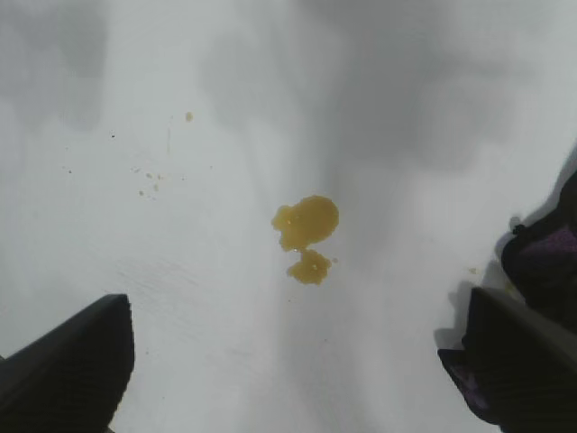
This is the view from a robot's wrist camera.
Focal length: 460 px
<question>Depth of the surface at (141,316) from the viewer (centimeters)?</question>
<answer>approx. 41.5 centimeters</answer>
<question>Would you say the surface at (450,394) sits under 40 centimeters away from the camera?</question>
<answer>yes</answer>
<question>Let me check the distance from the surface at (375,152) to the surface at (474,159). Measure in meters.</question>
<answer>approx. 0.056 meters</answer>
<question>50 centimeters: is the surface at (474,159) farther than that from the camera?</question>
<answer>no</answer>
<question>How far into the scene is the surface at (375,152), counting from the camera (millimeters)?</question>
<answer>approx. 277 millimeters</answer>
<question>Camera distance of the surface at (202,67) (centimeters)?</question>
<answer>approx. 34.0 centimeters</answer>
